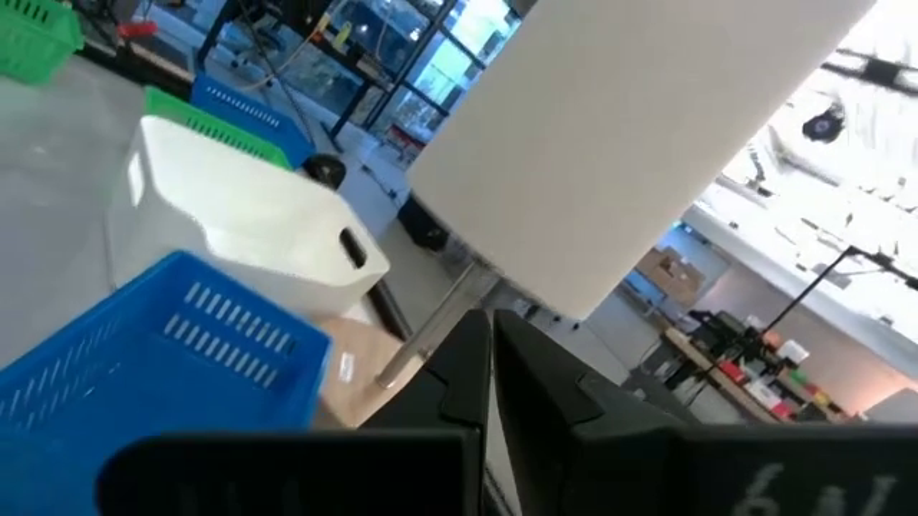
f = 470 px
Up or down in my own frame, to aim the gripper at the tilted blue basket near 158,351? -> Down.
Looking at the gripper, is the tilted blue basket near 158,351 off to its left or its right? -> Left.
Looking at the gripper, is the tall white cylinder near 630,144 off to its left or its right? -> Right.
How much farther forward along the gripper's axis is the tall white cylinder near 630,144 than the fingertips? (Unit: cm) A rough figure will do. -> 15 cm.
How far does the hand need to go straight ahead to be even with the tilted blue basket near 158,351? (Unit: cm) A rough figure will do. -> 14 cm.
